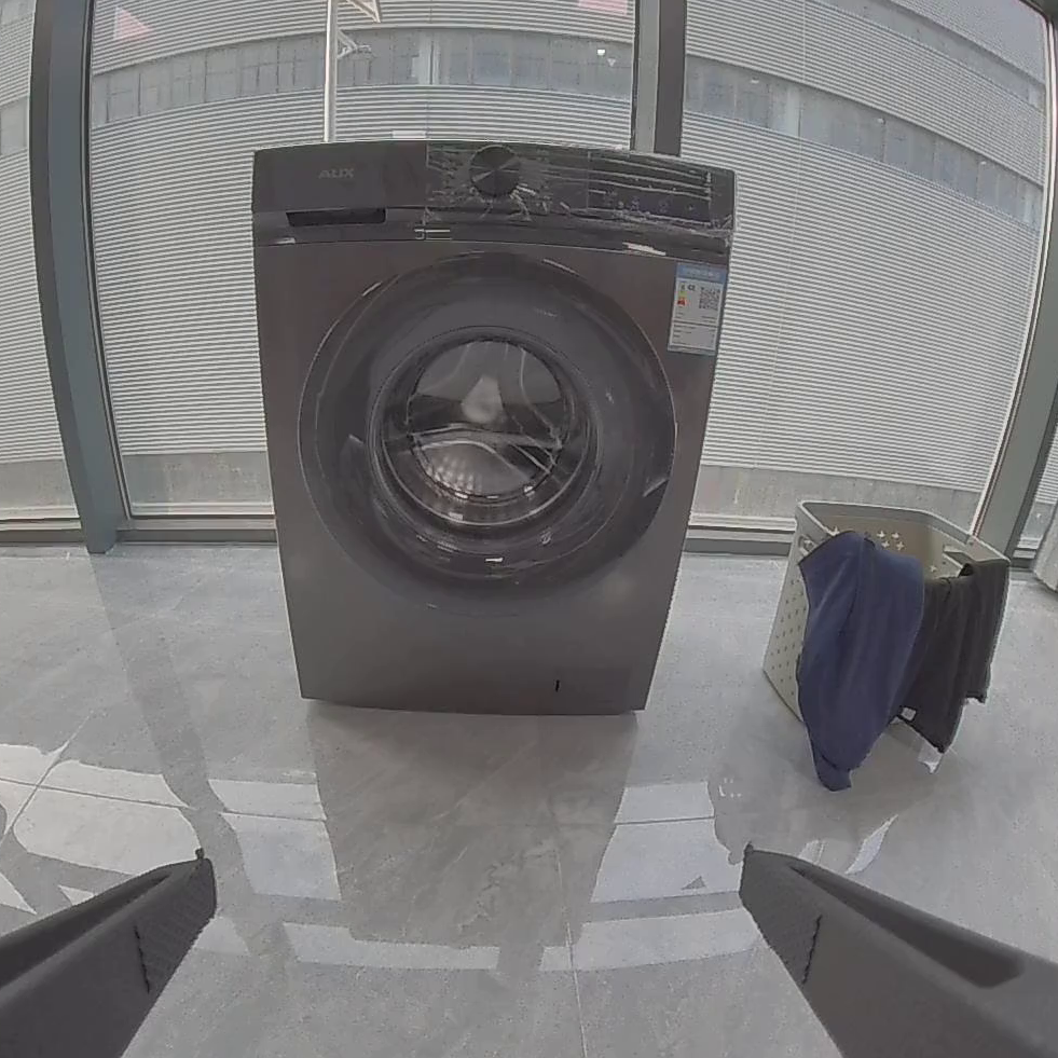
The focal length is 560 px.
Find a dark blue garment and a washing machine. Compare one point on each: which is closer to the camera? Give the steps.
Dark blue garment: pixel (866, 593), depth ≈ 72.4 cm
Washing machine: pixel (484, 323), depth ≈ 65.2 cm
Depths: 65.2 < 72.4
Answer: washing machine
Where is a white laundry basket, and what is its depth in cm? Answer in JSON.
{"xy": [923, 535], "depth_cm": 96.1}
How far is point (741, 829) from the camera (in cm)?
73.1
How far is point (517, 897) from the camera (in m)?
0.648
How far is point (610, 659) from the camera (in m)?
0.885
